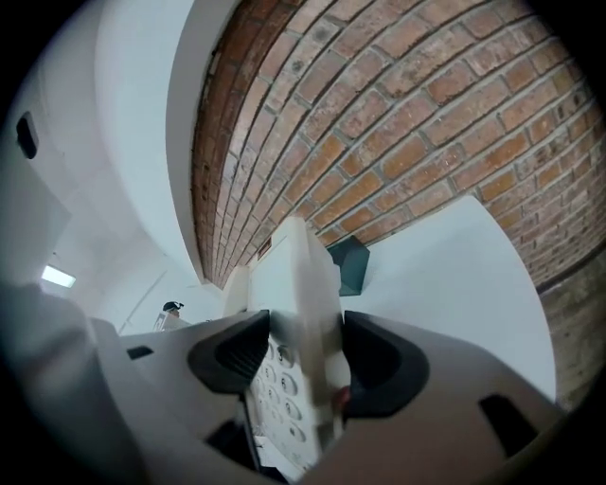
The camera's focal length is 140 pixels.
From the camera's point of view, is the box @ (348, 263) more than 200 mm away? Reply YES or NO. YES.
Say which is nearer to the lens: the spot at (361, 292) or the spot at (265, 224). The spot at (361, 292).
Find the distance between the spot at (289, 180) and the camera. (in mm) 388 mm.
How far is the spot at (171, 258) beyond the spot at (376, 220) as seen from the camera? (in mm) 1669 mm.
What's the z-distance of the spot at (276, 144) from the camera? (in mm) 329 mm.
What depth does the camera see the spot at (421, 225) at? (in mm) 292 mm.
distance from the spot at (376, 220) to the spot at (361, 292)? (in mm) 192 mm.
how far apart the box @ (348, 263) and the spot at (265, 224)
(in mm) 370 mm.
